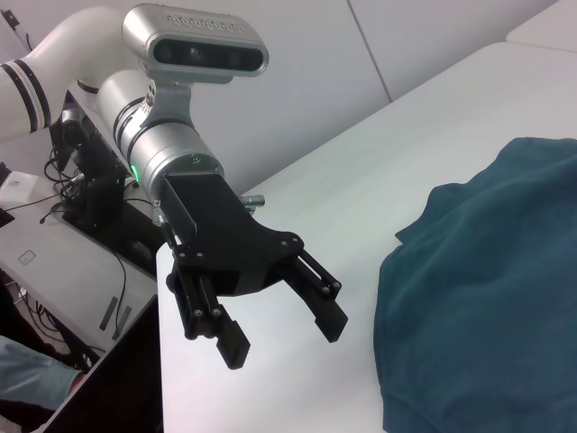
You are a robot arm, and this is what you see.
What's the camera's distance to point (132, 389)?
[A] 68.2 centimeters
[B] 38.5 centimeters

A

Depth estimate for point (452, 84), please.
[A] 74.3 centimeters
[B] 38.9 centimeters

A

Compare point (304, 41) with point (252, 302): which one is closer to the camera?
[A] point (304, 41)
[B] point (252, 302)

B

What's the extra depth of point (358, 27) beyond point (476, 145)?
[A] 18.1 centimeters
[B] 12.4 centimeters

A

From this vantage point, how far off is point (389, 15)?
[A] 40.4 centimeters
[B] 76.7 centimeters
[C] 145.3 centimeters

B

